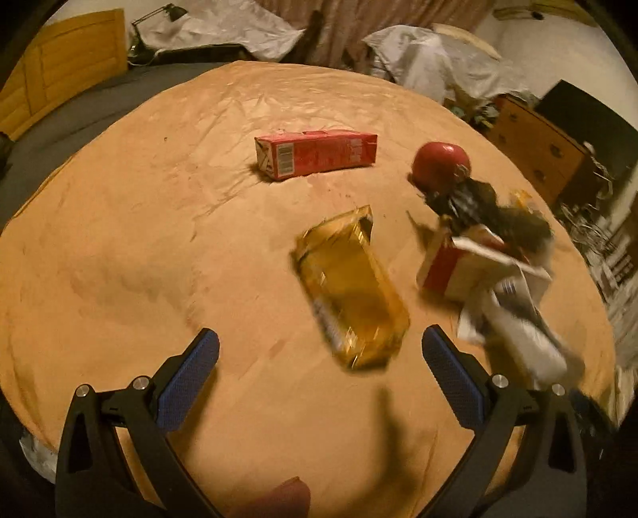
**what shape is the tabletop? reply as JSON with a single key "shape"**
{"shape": "round"}

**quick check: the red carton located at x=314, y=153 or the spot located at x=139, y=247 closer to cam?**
The spot located at x=139, y=247

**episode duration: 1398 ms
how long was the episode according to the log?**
The episode lasted 1398 ms.

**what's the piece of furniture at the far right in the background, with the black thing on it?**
a wooden chest of drawers

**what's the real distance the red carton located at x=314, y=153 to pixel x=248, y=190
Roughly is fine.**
0.08 m

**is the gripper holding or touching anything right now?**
No, the jaws are open and empty.

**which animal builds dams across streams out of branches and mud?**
Beavers build dams out of branches and mud.

